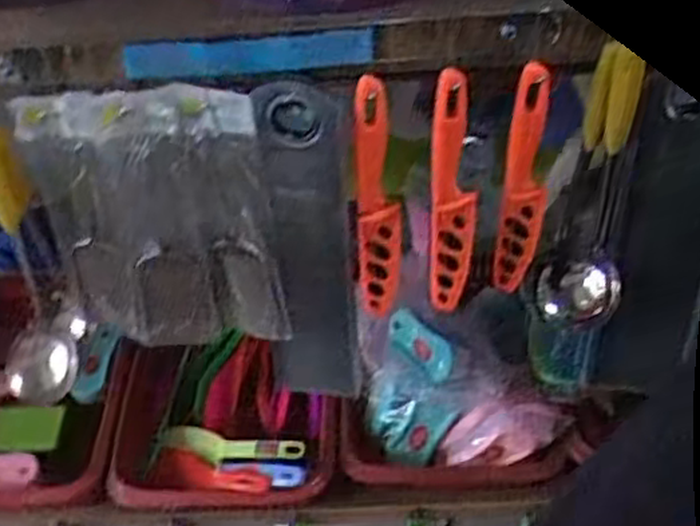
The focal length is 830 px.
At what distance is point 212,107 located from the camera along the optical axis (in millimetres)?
580

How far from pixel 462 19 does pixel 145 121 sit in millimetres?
230

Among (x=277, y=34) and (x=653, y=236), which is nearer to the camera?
(x=277, y=34)

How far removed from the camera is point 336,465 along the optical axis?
878 mm

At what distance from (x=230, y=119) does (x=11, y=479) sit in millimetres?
595

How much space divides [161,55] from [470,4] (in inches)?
8.28

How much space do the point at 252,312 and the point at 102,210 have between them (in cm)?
15.2

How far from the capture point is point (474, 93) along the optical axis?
580 mm

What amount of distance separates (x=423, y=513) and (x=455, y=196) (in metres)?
0.463

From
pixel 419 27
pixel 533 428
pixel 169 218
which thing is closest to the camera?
pixel 419 27

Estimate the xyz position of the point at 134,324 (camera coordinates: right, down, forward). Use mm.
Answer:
(-186, 53, 713)

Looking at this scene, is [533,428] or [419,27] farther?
[533,428]

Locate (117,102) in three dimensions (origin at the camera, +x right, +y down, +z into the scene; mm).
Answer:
(-162, -112, 578)

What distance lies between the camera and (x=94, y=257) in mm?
683

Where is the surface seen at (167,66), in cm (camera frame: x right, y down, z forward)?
(-12.5, -13.5, 56.9)

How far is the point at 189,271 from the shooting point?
2.241 feet

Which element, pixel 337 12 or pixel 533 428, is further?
pixel 533 428

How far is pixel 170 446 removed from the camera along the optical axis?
967mm

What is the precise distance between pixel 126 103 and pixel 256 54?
3.86 inches

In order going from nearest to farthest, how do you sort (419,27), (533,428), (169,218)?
(419,27) < (169,218) < (533,428)

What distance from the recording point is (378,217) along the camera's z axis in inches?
24.75

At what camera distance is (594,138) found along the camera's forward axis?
23.76 inches

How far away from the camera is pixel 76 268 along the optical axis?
2.273 ft
